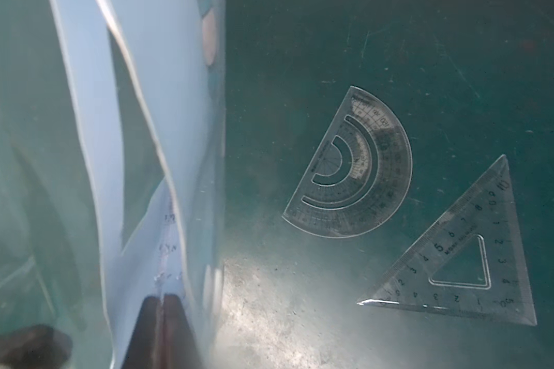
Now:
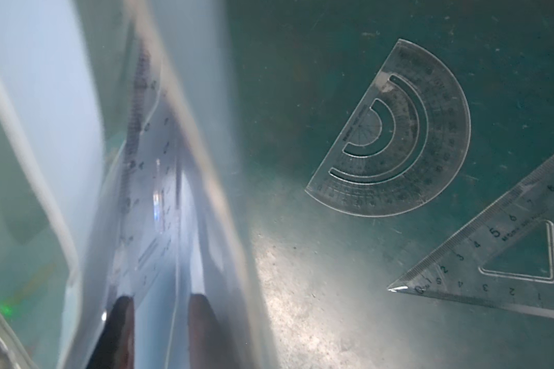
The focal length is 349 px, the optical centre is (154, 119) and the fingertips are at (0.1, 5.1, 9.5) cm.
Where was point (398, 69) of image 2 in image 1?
[351, 111]
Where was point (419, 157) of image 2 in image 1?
[374, 184]
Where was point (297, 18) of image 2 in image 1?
[269, 69]
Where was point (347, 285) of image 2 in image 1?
[323, 301]
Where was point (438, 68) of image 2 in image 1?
[383, 110]
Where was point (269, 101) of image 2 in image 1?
[248, 139]
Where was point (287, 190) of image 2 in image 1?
[267, 217]
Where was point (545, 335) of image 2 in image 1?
[487, 336]
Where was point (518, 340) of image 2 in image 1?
[466, 343]
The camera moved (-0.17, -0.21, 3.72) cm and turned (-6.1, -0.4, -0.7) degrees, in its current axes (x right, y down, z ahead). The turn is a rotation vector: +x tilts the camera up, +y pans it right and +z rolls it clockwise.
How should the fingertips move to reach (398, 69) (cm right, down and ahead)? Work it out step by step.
Match in image 1: (351, 111)
Lens distortion: small
Corrected for the turn = (351, 111) rotated by (6.1, 0.4, 0.7) degrees = (356, 76)
Shift in x = 356 - 398 = -42 px
Pixels from centre = 356 - 154 = 202 px
Depth = (focal length × move right - pixels from centre × move ahead) / shift = (349 × (-0.17) - 202 × 3.72) / (-42) = (-59.33 - 751.44) / (-42) = -810.77 / (-42) = 19.3 cm
Right of the camera ≈ 13.5 cm
Down from the camera ≈ -2.5 cm
Offset = (right, down, depth) - fingertips = (13.5, -2.5, 19.3) - (0.1, 5.1, 9.5) = (13.4, -7.6, 9.8) cm
Between the fingers? no
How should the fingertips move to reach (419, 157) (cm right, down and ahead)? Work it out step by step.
Match in image 1: (374, 184)
Lens distortion: small
Corrected for the turn = (374, 184) rotated by (6.1, 0.4, 0.7) degrees = (374, 149)
Shift in x = 374 - 419 = -45 px
Pixels from centre = 374 - 154 = 220 px
Depth = (focal length × move right - pixels from centre × move ahead) / shift = (349 × (-0.17) - 220 × 3.72) / (-45) = (-59.33 - 818.4) / (-45) = -877.73 / (-45) = 19.5 cm
Right of the camera = (x - centre x) × depth / focal length = (419 - 154) × 19.5 / 349 = 14.8 cm
Down from the camera = (y - centre y) × depth / focal length = (157 - 119) × 19.5 / 349 = 2.1 cm
Offset = (right, down, depth) - fingertips = (14.8, 2.1, 19.5) - (0.1, 5.1, 9.5) = (14.7, -3.0, 10.0) cm
Between the fingers? no
